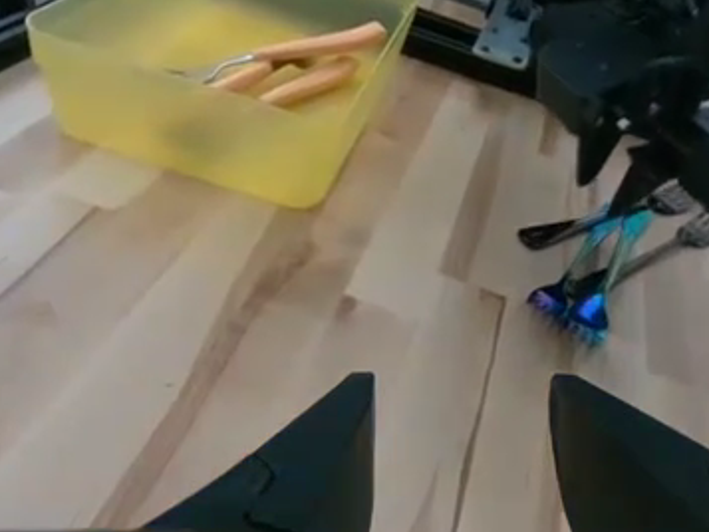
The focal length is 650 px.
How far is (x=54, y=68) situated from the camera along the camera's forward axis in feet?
1.23

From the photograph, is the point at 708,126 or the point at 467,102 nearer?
the point at 708,126

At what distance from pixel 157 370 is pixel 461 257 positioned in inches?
7.54

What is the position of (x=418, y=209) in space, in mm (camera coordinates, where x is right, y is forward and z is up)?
(43, 425, 37)

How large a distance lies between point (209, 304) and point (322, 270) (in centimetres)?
6.7

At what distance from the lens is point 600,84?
32.0 cm

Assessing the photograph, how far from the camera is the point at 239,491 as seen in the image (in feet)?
0.21

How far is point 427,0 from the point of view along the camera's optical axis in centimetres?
68.7

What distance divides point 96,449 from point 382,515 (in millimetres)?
118

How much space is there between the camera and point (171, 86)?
36.1 centimetres

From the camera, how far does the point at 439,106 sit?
539mm

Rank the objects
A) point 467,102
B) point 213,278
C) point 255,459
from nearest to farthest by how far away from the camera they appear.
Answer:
1. point 255,459
2. point 213,278
3. point 467,102

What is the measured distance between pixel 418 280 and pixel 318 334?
7.5cm

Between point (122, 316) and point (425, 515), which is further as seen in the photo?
point (122, 316)

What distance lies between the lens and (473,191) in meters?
0.45

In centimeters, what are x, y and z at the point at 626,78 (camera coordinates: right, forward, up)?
(13.7, 31.6, 9.5)

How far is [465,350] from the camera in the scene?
33.9cm

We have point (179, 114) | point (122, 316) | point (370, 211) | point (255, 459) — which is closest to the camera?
point (255, 459)

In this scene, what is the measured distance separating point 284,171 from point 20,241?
0.465 ft

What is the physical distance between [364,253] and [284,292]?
0.06 m

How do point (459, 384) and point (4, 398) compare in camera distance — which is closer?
point (4, 398)

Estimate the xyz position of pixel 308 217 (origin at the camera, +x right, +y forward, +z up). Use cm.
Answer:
(-2.7, 39.6, 2.9)

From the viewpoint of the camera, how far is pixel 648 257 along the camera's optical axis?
43.5cm
